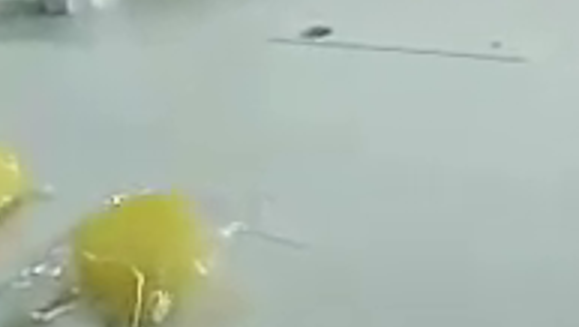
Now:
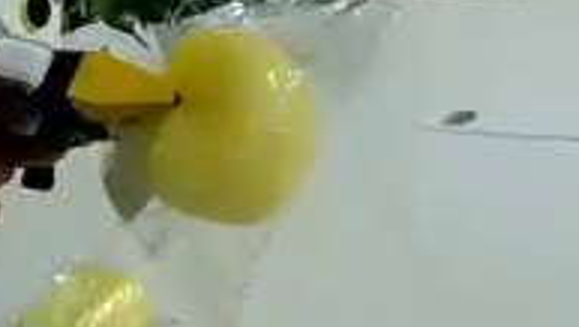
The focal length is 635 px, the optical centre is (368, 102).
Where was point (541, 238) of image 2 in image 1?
[394, 127]
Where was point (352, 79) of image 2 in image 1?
[211, 3]
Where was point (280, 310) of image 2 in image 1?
[147, 185]
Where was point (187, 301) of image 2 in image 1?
[56, 180]
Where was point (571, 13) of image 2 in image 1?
out of view
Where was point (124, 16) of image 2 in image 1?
out of view
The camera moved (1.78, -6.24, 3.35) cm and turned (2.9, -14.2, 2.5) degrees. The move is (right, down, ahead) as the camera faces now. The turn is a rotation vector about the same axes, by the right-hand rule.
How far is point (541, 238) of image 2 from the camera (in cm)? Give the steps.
Match in image 1: (394, 127)
Lens distortion: too large to triangulate
Estimated depth: about 47.2 cm
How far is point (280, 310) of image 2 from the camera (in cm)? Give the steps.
Match in image 1: (147, 185)
Lens distortion: too large to triangulate
Estimated depth: about 44.6 cm
